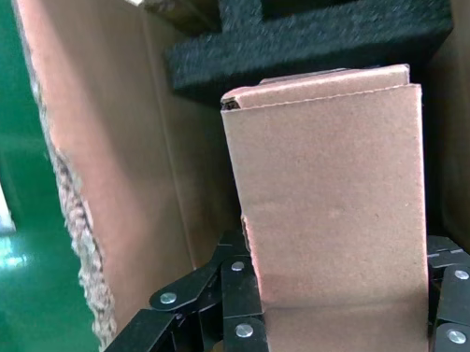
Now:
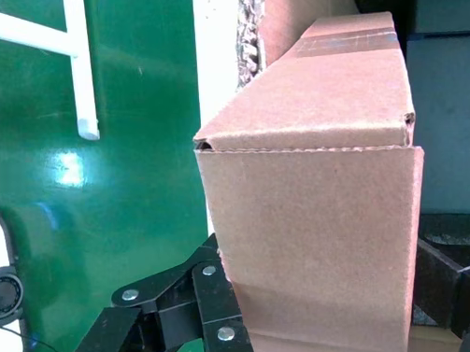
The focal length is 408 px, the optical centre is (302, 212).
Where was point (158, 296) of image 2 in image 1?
on the gripper
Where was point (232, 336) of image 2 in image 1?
on the gripper
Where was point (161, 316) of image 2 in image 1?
on the gripper
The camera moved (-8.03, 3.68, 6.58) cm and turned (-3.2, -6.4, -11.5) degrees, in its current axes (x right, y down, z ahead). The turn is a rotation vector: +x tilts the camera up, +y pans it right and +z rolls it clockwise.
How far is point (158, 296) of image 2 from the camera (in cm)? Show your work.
Match in image 1: it moves with the camera, so can't triangulate
Estimated depth: about 11.5 cm
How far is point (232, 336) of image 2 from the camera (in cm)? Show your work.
Match in image 1: it moves with the camera, so can't triangulate
Estimated depth: about 9.7 cm
